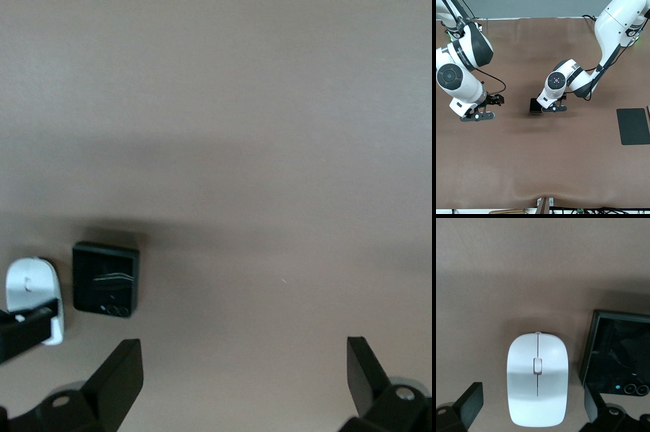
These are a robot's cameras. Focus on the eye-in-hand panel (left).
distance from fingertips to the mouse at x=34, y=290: 34.5 centimeters
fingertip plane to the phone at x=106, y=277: 22.9 centimeters
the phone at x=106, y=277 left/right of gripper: Left
